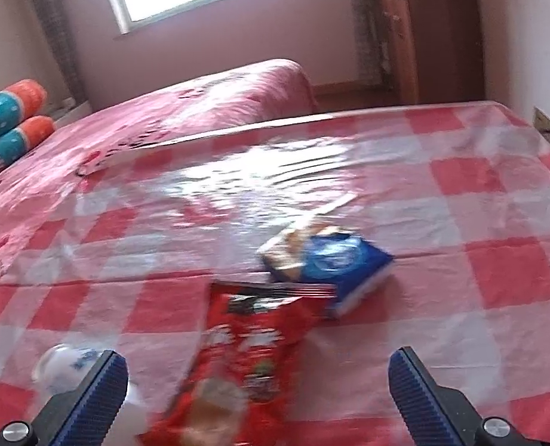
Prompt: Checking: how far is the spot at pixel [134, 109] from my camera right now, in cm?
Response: 146.9

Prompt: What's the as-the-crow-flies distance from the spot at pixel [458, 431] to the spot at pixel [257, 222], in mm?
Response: 238

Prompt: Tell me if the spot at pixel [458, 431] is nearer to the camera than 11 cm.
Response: yes

